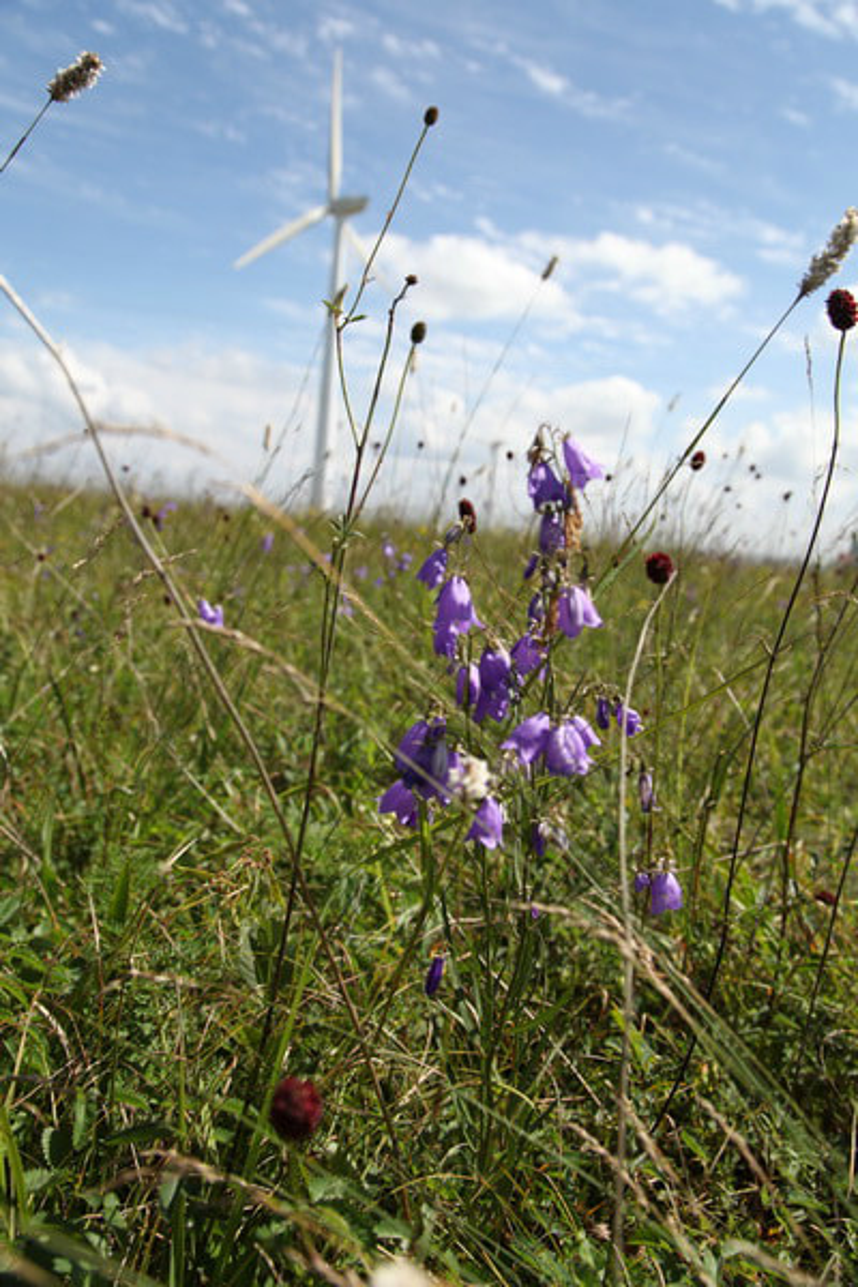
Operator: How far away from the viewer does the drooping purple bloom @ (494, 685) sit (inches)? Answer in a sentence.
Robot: The drooping purple bloom @ (494, 685) is at a depth of 22 in.
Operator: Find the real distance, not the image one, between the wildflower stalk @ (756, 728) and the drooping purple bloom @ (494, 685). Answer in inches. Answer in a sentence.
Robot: The direct distance between the wildflower stalk @ (756, 728) and the drooping purple bloom @ (494, 685) works out to 6 in.
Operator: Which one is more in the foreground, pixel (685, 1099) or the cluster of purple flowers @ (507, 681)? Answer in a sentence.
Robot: Weighing pixel (685, 1099) against the cluster of purple flowers @ (507, 681) for camera distance, the nearer is the cluster of purple flowers @ (507, 681).
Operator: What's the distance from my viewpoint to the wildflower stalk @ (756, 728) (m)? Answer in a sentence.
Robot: The wildflower stalk @ (756, 728) is at a depth of 0.60 m.
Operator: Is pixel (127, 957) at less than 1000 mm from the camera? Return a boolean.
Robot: True
